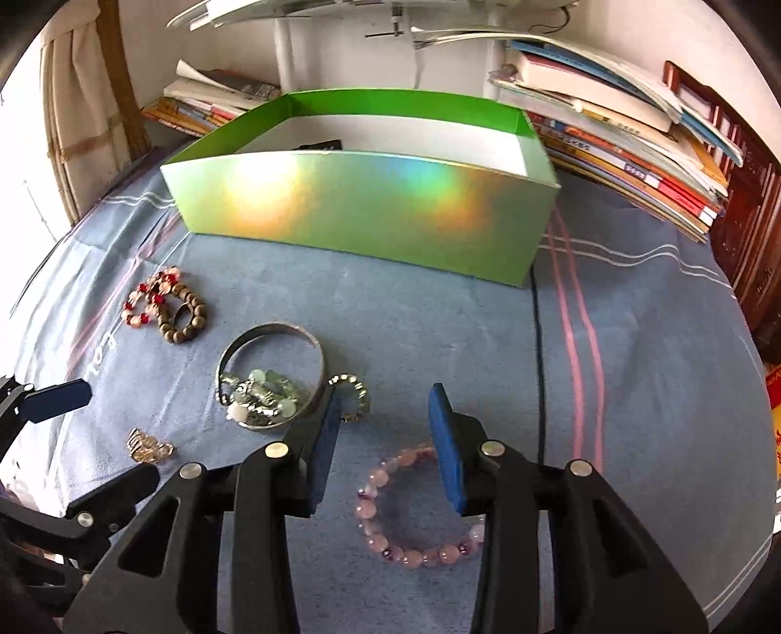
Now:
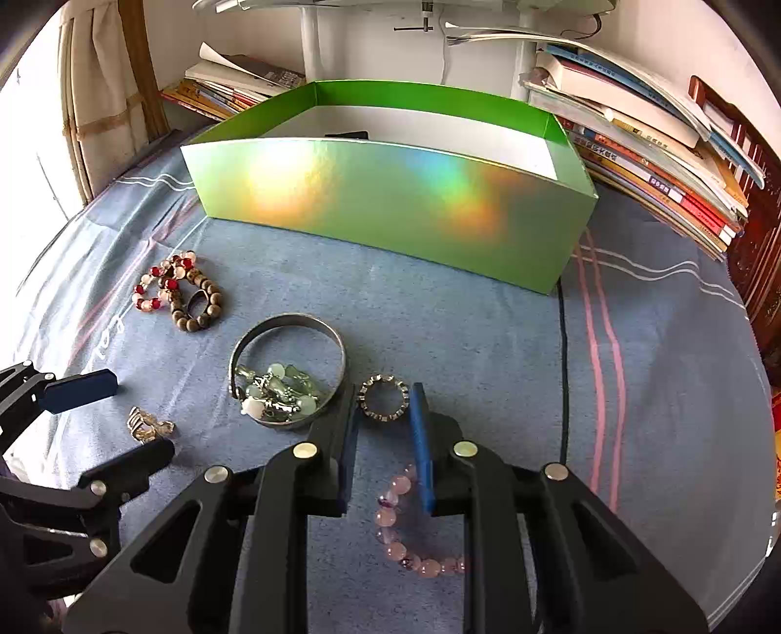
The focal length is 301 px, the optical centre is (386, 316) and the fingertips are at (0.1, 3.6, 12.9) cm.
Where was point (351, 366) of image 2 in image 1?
[329, 368]
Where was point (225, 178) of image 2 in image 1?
[204, 195]
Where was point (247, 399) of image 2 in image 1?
[231, 405]
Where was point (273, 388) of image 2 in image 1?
[254, 393]
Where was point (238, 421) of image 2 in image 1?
[225, 425]
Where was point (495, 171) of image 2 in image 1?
[462, 172]
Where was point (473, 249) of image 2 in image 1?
[443, 248]
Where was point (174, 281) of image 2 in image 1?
[161, 296]
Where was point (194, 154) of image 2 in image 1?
[173, 173]
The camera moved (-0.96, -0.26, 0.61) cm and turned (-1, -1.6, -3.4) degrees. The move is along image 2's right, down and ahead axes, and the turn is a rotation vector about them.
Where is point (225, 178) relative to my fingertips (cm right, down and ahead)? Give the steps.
Same point in image 1: (204, 195)
Lens distortion: too large to triangulate
Depth by eye ≈ 17.6 cm
Right of the camera ≈ -11.5 cm
Down from the camera ≈ -9.9 cm
Offset = (right, down, depth) - fingertips = (-11.5, -9.9, 17.6) - (0.1, 3.6, 12.9) = (-11.6, -13.5, 4.7) cm
Between the fingers? no
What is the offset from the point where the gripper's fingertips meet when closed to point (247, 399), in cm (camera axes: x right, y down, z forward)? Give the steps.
Same point in image 1: (231, 405)
Lens distortion: too large to triangulate
Depth by eye ≈ 12.0 cm
Right of the camera ≈ -6.2 cm
Down from the camera ≈ 3.7 cm
Offset = (right, down, depth) - fingertips = (-6.2, 3.7, 12.0) - (0.1, 3.6, 12.9) = (-6.3, 0.1, -0.9) cm
Between the fingers? no
